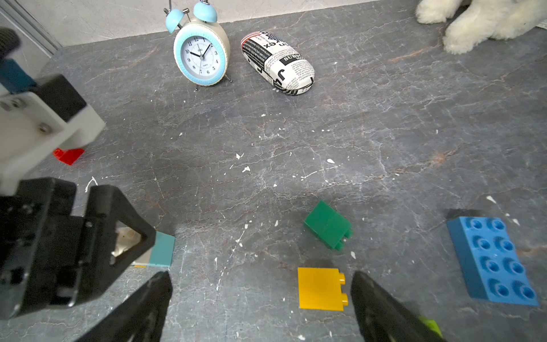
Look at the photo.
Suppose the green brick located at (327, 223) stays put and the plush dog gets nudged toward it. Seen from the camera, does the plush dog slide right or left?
left
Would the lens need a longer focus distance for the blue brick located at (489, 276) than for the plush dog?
no
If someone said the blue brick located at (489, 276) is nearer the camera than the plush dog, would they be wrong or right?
right
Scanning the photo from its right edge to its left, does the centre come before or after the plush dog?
after
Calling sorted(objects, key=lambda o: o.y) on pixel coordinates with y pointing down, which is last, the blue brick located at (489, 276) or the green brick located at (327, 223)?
the blue brick
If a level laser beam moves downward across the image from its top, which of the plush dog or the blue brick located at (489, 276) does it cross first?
the plush dog
